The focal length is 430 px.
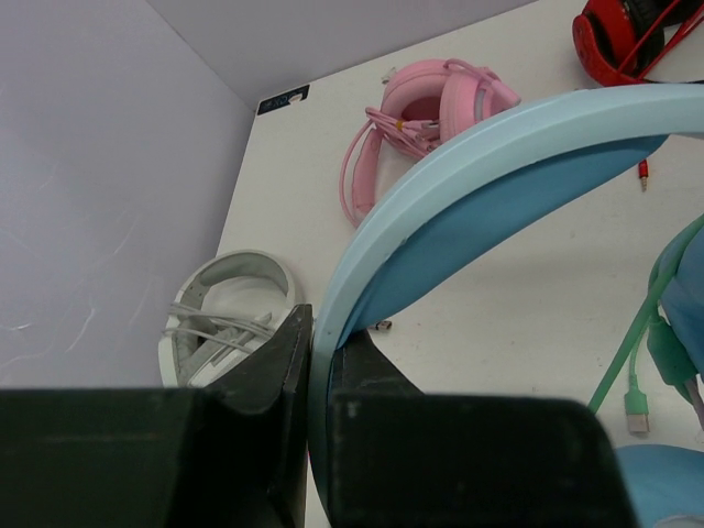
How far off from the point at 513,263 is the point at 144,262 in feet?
1.55

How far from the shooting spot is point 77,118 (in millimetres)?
531

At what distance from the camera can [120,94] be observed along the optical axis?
58.4cm

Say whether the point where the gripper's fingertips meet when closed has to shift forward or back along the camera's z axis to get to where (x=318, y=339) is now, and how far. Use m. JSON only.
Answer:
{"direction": "back", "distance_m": 0.044}

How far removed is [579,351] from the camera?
0.37 metres

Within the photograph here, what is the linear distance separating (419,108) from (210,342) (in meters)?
0.34

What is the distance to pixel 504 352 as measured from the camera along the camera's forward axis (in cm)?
39.7

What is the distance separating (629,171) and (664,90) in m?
0.38

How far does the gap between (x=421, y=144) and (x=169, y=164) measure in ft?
1.29

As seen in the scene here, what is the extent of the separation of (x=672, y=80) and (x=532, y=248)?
0.702ft

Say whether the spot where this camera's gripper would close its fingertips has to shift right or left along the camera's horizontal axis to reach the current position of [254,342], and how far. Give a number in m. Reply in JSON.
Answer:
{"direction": "left", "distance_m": 0.089}

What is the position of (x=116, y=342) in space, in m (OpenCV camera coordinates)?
(-0.290, 0.095, 0.546)

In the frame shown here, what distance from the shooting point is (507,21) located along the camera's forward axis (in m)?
0.56

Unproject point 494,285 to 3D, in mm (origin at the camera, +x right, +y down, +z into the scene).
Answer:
(149, 17, 427)

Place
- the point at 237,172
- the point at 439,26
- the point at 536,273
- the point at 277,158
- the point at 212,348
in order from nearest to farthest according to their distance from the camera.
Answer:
the point at 536,273 → the point at 212,348 → the point at 439,26 → the point at 277,158 → the point at 237,172

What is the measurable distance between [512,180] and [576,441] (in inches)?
2.94

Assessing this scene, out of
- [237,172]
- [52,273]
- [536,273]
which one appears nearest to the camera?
[536,273]

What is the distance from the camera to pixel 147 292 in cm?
59.2

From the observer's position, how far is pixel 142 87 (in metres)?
0.61

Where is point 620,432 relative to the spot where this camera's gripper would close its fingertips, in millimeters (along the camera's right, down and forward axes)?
(219, 110, 180)

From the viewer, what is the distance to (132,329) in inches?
22.33

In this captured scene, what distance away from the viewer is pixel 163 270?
616 mm

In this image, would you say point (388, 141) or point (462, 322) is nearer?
point (462, 322)

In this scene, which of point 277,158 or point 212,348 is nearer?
point 212,348

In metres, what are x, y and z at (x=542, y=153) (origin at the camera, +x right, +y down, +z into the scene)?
(0.041, -0.024, 0.088)

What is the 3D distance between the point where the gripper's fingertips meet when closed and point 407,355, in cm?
31.0

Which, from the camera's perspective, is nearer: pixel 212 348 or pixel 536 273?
pixel 536 273
